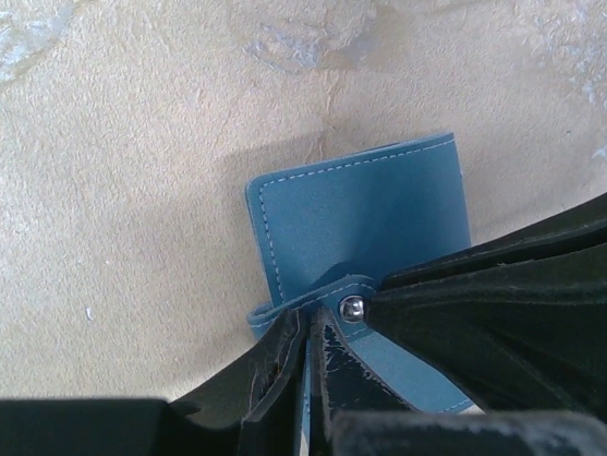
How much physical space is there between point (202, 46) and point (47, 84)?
0.144 ft

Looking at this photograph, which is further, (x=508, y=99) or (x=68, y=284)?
(x=508, y=99)

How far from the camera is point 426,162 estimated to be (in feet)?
0.519

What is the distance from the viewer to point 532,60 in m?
0.178

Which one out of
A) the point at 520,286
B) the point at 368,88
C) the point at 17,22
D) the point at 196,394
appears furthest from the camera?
the point at 368,88

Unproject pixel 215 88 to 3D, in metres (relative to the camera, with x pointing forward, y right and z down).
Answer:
(0.146, -0.027, -0.042)

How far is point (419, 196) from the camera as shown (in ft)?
0.520

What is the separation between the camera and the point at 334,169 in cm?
14.8

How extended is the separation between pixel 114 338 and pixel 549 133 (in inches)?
7.10

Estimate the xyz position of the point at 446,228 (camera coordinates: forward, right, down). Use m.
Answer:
(0.163, 0.051, 0.000)

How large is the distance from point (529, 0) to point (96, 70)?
15.4 cm

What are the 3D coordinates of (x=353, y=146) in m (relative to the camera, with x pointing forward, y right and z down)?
(0.162, 0.018, -0.028)

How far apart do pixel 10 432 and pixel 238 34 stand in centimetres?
13.5

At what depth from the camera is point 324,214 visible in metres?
0.148

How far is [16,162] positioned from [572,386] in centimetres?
15.5

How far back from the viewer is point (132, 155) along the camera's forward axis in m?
0.142

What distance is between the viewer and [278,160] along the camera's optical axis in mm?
155

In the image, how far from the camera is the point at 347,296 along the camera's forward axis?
0.496 ft

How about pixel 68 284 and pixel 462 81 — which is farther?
pixel 462 81

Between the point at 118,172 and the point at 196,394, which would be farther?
the point at 118,172

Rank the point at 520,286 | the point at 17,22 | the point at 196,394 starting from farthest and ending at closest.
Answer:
the point at 17,22 → the point at 520,286 → the point at 196,394

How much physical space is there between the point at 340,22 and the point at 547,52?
0.088 m

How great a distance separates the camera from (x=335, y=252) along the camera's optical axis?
5.94 inches
